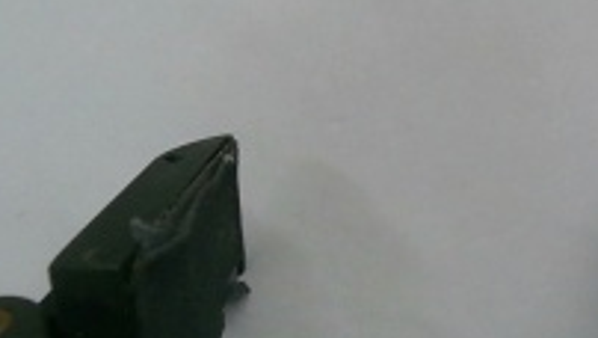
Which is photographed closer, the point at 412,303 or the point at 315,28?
the point at 412,303

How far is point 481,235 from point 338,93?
0.038m

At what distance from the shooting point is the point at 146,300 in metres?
0.066

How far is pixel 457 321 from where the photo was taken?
99 millimetres

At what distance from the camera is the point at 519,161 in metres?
0.109

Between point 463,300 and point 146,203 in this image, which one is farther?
point 463,300

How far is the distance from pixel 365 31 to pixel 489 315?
60 millimetres

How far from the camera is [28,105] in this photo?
0.131m

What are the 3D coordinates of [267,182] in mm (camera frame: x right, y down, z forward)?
(-5, 2, 115)

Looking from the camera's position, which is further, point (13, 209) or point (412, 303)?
point (13, 209)

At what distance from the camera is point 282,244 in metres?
0.109

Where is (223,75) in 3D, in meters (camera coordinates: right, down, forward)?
(-0.014, -0.018, 0.127)

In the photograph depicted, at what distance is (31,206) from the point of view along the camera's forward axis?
0.397ft

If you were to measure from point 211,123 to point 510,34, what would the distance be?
2.35 inches

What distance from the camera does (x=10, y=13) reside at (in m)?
0.142

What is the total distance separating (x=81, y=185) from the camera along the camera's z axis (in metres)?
0.121

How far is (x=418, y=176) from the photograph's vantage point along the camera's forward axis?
0.363ft

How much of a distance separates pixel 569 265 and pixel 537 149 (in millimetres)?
21

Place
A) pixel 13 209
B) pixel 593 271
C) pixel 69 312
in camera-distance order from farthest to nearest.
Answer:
pixel 13 209 > pixel 593 271 > pixel 69 312

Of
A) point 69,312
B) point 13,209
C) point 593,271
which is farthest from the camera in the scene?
point 13,209

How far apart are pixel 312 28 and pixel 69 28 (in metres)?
0.049

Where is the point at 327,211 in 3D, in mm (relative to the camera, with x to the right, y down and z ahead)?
(5, 7, 111)
